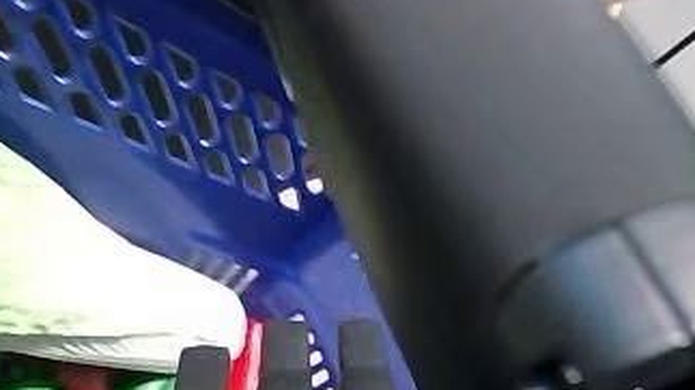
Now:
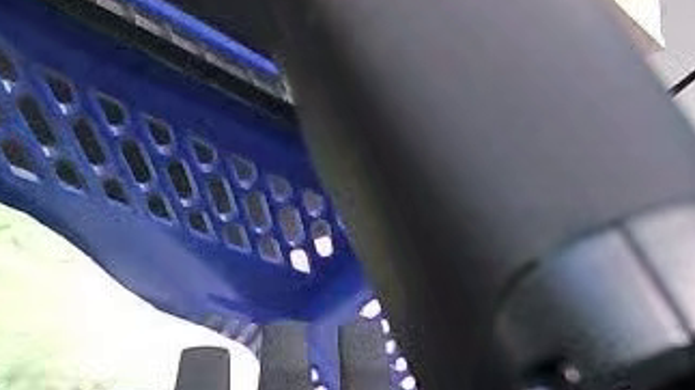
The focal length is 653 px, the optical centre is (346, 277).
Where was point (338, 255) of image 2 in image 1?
[331, 191]
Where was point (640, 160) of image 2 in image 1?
on the gripper
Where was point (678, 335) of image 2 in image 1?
on the gripper
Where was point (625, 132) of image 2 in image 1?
on the gripper
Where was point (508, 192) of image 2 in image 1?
on the gripper
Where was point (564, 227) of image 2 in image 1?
on the gripper
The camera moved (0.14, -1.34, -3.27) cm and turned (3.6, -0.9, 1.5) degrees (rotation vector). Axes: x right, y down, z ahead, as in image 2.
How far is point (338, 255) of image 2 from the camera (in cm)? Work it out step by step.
In image 1: (331, 191)
Lens distortion: small
Corrected for the turn = (331, 191) rotated by (-3.6, 0.9, -1.5) degrees = (340, 233)
Shift in y = 233 - 255 = -22 px
Pixels from centre = 233 - 277 = -44 px
Depth = (focal length * move down - pixels from centre * move ahead) / shift = (653 * (-1.34) - (-44) * (-3.27)) / (-22) = (-875.02 - 143.88) / (-22) = -1018.9 / (-22) = 46.3 cm
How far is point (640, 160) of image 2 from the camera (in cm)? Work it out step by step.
In image 1: it moves with the camera, so can't triangulate
Depth ~ 5.4 cm
